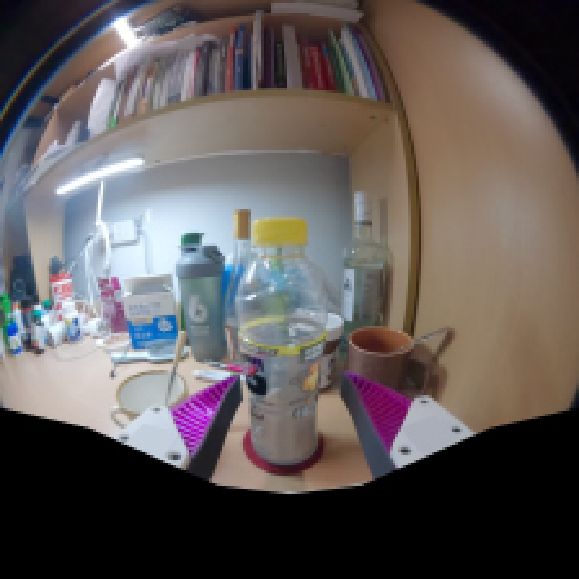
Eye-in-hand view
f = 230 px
With y measured upward from the image's bottom edge, which of the brown mug or the yellow cap seen at 275,231 comes first when sorting by y ascending? Answer: the brown mug
If the bottle seen at 280,303 and the brown mug swapped places, would the bottle seen at 280,303 end up farther right in the picture? Answer: yes
If depth keying removed only the more distant of the bottle seen at 280,303 and the brown mug, would the brown mug disappear from the picture? Answer: yes
A robot must reject the incorrect claim about distance to the camera. Which does it reject: the brown mug is nearer or the bottle seen at 280,303 is nearer? Answer: the brown mug is nearer
Suppose a haze effect is added that grows stronger toward the bottom of the picture; which of the yellow cap seen at 275,231 or the brown mug looks hazier? Answer: the brown mug
